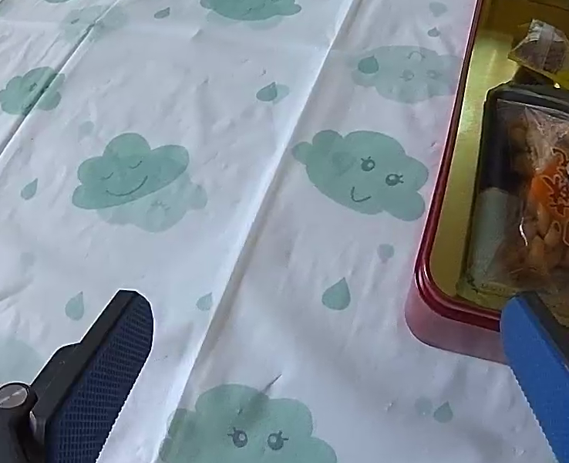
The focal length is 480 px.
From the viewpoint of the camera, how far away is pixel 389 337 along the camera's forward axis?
0.184 metres

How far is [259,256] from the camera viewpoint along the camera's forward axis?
0.208 metres

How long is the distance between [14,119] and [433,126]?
262 millimetres

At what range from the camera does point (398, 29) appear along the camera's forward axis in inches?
10.26

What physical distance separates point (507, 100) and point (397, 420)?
15.4 cm

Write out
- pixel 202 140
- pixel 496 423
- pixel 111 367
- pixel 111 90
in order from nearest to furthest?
pixel 111 367 < pixel 496 423 < pixel 202 140 < pixel 111 90

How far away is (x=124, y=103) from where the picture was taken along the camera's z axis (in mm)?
264

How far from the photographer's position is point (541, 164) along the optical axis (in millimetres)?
162

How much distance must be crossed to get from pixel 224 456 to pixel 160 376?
0.042 m

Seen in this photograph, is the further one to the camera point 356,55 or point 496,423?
point 356,55

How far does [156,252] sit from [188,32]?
154 millimetres

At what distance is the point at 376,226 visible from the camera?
0.678 feet

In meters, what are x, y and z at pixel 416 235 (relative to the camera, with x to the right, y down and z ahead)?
(0.057, 0.003, 0.202)

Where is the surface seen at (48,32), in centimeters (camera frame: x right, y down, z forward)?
(-18.9, -14.7, 31.5)

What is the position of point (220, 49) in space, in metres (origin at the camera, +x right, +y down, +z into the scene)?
(-0.041, -0.109, 0.272)

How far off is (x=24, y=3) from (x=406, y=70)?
340 mm

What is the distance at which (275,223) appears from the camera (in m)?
0.214

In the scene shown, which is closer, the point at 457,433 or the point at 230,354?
the point at 457,433

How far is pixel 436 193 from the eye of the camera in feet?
0.510

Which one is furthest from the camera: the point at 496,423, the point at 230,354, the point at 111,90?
the point at 111,90

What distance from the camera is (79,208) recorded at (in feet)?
0.770

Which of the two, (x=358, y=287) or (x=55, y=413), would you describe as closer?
(x=55, y=413)

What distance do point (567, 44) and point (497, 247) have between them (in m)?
0.137
